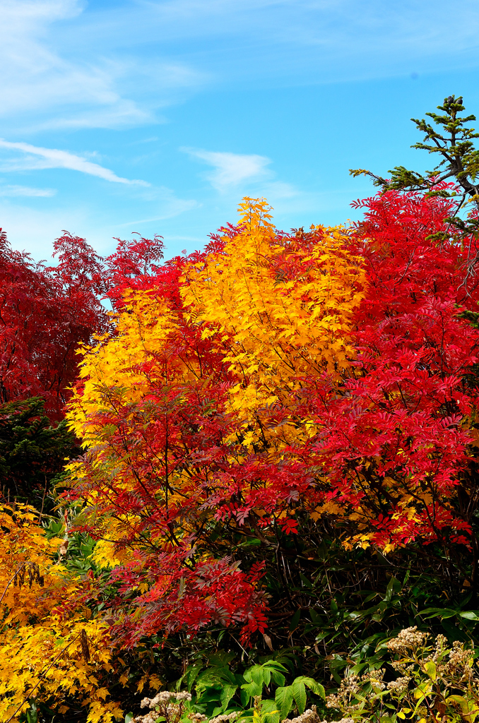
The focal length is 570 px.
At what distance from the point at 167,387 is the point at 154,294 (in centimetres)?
319

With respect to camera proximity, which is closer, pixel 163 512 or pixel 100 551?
pixel 163 512

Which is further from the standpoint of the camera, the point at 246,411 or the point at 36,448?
the point at 36,448

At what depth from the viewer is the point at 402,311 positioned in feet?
17.5

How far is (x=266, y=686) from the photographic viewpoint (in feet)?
13.9

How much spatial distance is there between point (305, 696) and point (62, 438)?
23.9ft

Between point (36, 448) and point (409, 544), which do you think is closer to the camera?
point (409, 544)

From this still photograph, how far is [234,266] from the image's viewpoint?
5.79 metres

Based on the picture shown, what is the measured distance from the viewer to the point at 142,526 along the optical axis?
462 cm

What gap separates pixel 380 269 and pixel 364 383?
1.59m

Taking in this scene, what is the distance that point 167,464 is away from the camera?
4711 mm

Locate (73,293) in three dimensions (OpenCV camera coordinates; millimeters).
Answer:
(-4015, -1652, 13758)

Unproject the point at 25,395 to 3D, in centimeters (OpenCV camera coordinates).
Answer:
(-449, 70, 1192)

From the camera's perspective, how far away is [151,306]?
6.98 meters

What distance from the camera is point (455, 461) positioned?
4.18m

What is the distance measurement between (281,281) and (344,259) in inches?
26.8

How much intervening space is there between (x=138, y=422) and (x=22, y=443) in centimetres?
521

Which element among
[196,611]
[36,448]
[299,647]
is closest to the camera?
[196,611]

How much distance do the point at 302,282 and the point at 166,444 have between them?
1967 mm

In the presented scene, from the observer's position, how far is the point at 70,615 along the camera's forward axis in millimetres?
5188

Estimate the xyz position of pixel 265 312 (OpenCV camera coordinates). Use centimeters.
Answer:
(24, -46, 527)

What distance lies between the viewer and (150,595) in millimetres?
4285

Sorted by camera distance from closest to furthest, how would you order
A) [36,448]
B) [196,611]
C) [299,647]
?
[196,611], [299,647], [36,448]
